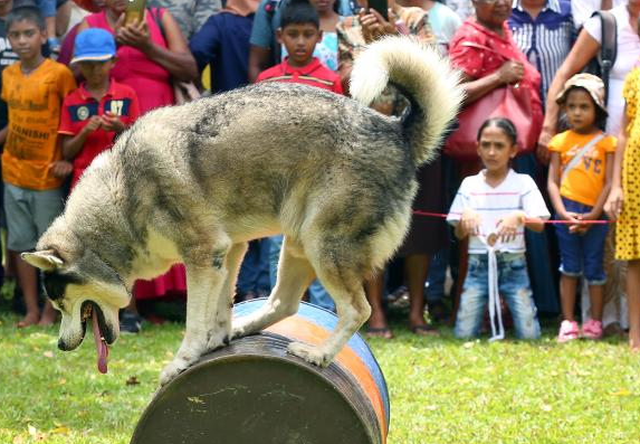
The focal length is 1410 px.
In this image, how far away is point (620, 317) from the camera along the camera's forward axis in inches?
447

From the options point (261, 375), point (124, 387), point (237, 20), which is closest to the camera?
point (261, 375)

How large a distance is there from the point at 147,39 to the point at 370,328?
2845mm

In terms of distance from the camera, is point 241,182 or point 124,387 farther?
point 124,387

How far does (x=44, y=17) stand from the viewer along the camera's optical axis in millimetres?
12063

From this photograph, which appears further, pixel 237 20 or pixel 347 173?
pixel 237 20

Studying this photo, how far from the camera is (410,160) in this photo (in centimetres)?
621

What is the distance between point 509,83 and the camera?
35.9ft

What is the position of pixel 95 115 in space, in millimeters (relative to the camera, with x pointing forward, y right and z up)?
(10601, -1700, 804)

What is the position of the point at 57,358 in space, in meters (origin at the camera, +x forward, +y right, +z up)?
(10.18, -1.91, -0.99)

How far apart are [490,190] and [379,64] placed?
4910 mm

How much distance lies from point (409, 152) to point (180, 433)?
157 centimetres

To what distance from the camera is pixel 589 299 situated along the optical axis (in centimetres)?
1122

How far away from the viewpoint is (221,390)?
5985mm

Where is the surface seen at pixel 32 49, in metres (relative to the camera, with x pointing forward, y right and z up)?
(10.85, -2.23, 1.34)

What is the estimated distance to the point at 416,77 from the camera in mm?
6174

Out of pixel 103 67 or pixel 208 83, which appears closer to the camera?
pixel 103 67

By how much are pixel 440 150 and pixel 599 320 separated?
71.1 inches

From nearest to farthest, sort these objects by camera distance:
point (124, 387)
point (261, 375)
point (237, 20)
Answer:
point (261, 375)
point (124, 387)
point (237, 20)

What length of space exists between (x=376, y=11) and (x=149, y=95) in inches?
81.9

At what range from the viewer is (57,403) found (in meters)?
8.99

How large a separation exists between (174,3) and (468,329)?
147 inches

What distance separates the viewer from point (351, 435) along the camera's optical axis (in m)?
6.00
